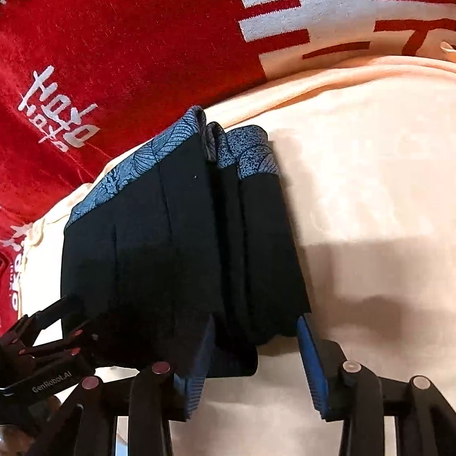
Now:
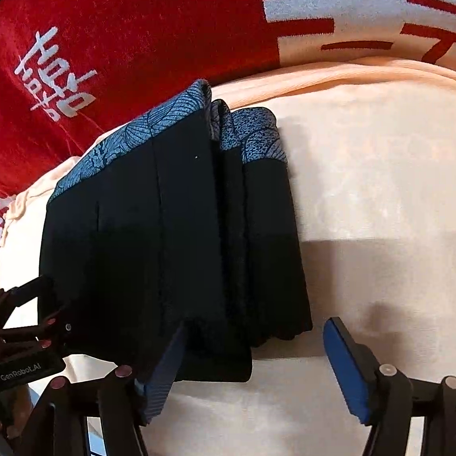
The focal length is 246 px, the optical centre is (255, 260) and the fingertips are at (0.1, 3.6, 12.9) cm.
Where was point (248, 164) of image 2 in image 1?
[243, 180]
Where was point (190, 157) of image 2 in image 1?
[191, 177]
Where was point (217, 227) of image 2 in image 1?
[219, 240]
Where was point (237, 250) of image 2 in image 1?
[236, 258]
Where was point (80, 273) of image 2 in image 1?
[102, 291]
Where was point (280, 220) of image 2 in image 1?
[276, 229]
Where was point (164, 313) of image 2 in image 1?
[174, 324]
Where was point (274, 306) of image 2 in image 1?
[272, 307]
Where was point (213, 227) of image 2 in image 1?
[215, 240]
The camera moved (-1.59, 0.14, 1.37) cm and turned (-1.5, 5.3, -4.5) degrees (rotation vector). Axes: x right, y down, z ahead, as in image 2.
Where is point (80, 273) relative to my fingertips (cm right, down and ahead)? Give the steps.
Same point in image 1: (102, 291)
Lens distortion: too large to triangulate
Depth by eye ≈ 16.0 cm
Right of the camera ≈ -14.0 cm
Down from the camera ≈ 1.0 cm
Offset = (right, down, depth) - fingertips = (-14.0, 1.0, 16.0) - (0.1, 3.6, 12.9) = (-14.1, -2.6, 3.1) cm
Would closing now pinch that exact spot? no
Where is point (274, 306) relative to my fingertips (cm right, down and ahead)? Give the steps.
Same point in image 1: (272, 307)
Lens distortion: small
Corrected for the turn = (272, 307) rotated by (1.5, -5.3, 4.5) degrees = (246, 301)
Disparity in x = 246 - 274 = -28 px
Pixels from centre = 246 - 255 = -9 px
Depth = (focal length · move right - pixels from centre · move ahead) / disparity = (246 · (-1.59) - (-9) · 1.37) / (-28) = (-391.14 - (-12.33)) / (-28) = -378.81 / (-28) = 13.5 cm
Right of the camera = (x - centre x) · depth / focal length = (274 - 255) · 13.5 / 246 = 1.0 cm
Down from the camera = (y - centre y) · depth / focal length = (306 - 260) · 13.5 / 246 = 2.5 cm
Offset = (right, down, depth) - fingertips = (1.0, 2.5, 13.5) - (0.1, 3.6, 12.9) = (0.9, -1.1, 0.6) cm
Would closing now pinch that exact spot? maybe
